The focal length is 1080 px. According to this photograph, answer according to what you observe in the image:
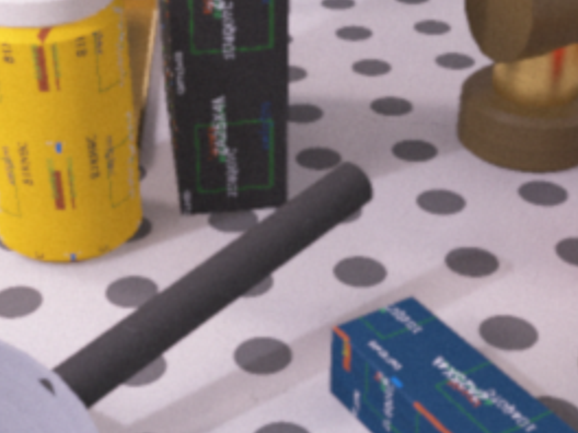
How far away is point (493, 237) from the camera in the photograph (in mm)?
577

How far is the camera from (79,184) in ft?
1.722

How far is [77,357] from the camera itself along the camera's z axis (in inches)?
16.54

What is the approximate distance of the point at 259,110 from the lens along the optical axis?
564 mm

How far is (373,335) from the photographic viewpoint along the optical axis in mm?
448

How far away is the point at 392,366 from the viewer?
43.2 centimetres

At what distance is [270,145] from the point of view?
1.892 feet

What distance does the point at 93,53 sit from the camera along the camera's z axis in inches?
19.53
